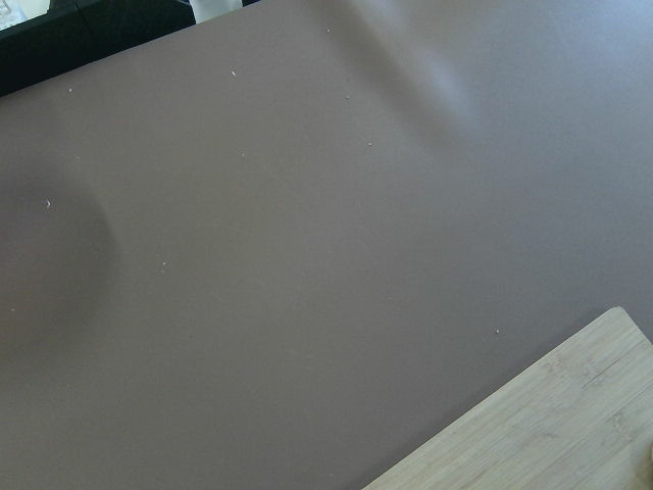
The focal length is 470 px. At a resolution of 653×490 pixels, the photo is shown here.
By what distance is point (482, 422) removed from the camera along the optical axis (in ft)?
1.242

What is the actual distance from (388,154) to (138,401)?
0.314 meters

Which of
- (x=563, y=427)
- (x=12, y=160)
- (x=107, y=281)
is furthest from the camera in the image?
(x=12, y=160)

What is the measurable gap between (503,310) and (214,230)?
26.9 centimetres

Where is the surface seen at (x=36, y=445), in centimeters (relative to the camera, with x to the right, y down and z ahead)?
(-22.5, 15.3, 36.5)

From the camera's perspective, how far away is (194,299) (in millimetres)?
409

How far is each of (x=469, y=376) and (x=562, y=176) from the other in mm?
224

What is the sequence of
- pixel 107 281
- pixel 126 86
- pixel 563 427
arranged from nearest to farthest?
1. pixel 563 427
2. pixel 107 281
3. pixel 126 86

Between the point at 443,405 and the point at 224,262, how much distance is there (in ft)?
0.730

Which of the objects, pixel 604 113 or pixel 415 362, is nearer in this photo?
pixel 415 362

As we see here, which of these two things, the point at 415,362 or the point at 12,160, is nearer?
the point at 415,362

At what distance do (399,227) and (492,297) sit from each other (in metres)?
0.104

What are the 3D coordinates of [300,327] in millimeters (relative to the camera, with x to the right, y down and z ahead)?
(-23, 68, 407)

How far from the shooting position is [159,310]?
405 mm

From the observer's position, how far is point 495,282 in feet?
1.415

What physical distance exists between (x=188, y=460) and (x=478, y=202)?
1.114ft

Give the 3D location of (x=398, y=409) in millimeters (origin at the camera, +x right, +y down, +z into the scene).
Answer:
(59, 133, 389)

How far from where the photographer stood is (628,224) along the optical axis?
1.506 feet

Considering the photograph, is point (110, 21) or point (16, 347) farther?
point (110, 21)

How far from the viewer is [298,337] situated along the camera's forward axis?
0.404 metres

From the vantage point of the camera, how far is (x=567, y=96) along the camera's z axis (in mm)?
504

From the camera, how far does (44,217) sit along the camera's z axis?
42.5 cm

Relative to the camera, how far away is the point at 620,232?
1.495 feet
